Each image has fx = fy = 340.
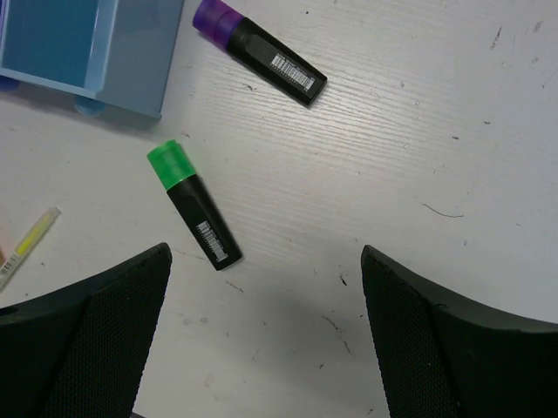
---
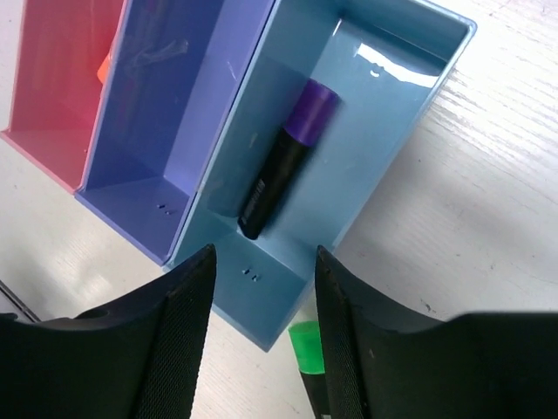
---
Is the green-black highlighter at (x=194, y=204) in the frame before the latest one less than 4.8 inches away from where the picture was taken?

no

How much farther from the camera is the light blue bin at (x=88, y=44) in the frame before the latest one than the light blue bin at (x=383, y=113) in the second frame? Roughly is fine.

3 inches

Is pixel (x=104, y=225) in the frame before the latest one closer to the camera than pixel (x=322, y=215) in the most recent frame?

no

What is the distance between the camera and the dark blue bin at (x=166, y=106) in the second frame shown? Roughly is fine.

9 inches

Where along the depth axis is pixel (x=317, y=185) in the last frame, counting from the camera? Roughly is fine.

9 inches

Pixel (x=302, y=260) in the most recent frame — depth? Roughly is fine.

9 inches

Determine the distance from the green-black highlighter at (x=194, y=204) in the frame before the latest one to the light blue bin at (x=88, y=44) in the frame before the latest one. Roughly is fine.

6 inches

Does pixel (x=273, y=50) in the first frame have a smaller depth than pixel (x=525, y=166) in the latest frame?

no

